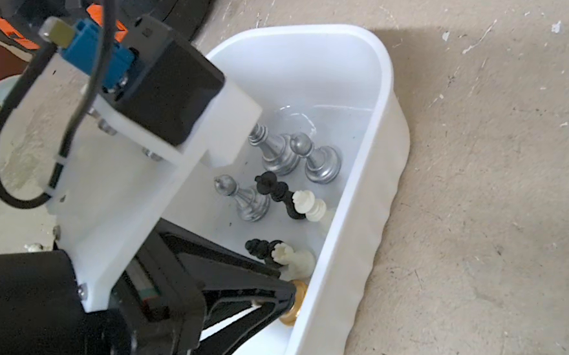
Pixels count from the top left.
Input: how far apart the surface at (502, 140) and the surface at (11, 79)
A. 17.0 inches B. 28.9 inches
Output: B. 28.9 inches
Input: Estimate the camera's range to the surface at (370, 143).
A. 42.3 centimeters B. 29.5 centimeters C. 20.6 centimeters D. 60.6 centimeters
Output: C. 20.6 centimeters
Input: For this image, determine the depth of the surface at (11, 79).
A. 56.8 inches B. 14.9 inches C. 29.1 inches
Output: C. 29.1 inches
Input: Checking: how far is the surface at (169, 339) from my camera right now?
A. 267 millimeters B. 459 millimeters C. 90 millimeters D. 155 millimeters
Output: D. 155 millimeters
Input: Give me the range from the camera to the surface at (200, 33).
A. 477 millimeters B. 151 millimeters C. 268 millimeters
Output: A. 477 millimeters
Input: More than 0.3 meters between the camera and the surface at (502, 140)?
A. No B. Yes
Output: A. No
